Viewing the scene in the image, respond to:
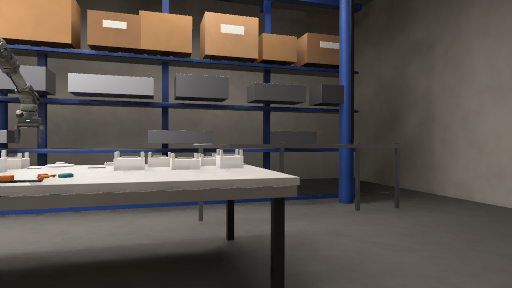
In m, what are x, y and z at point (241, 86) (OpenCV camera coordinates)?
(-0.377, -1.493, 8.610)

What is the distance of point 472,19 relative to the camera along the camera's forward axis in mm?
5743

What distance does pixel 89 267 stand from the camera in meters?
2.629

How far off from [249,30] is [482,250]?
4.173m

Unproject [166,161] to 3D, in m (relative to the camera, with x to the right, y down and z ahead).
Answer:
(-0.781, 0.153, 2.892)

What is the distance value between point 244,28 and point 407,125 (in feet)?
13.921

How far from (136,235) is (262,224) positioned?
4.731 feet

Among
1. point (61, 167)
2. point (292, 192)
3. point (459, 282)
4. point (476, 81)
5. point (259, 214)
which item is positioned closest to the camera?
point (292, 192)

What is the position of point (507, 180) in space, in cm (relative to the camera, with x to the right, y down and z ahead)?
(392.2, 56.9, 516.8)

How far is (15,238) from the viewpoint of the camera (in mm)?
3412

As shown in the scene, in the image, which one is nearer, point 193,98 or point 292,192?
point 292,192

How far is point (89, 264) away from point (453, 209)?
4.897m

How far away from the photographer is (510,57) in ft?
16.828

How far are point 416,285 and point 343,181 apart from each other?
3.161m

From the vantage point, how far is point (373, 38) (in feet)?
27.339

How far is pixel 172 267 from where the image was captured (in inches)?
103.74

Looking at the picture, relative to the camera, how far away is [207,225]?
13.041 ft

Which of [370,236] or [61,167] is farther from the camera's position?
[370,236]

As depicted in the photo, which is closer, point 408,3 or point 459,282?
point 459,282

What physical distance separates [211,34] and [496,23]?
4.572m

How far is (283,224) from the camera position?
6.808 ft

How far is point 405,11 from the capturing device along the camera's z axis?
7.274m

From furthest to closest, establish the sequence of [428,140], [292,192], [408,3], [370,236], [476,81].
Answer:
[408,3] → [428,140] → [476,81] → [370,236] → [292,192]
